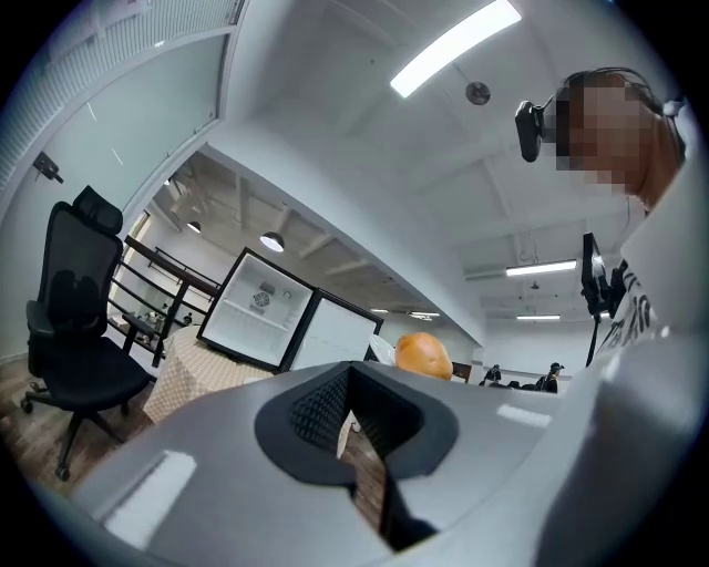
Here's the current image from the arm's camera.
The range from the camera to the orange food seen at [421, 356] is 0.20 meters.
Measured in 3D, the distance from the open fridge seen at [260, 310] to the orange food seen at [421, 356] is 0.93 meters.
The straight-line distance between the surface at [424, 191] and the surface at [462, 317] is 3.14 meters.
The range from the camera to the open fridge seen at [260, 310] is 0.89 meters.
Between the surface at [462, 317] and the surface at [439, 172], the object deeper in the scene is the surface at [462, 317].
Straight-line distance, the surface at [271, 166] to the surface at [376, 203]: 1.47 meters.
